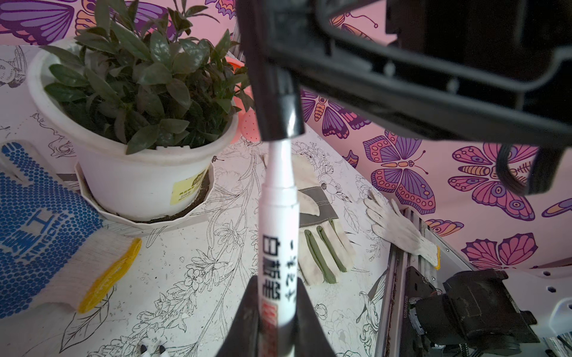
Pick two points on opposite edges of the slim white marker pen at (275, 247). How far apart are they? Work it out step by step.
Actual size ≈ 1.2 cm
Edges: (258, 247), (297, 248)
Apparent size = sqrt((297 - 258)^2 + (248 - 247)^2) = 39 px
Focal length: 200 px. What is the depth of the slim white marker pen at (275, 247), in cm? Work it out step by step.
Distance from the camera = focal length * actual size / apparent size = 200 * 1.2 / 39 = 6.2 cm
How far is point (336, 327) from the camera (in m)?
0.293
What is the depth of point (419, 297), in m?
0.393
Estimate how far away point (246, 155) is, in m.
0.413
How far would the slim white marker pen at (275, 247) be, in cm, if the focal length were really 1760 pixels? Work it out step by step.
Distance from the camera = focal length * actual size / apparent size = 1760 * 1.2 / 39 = 54.2 cm
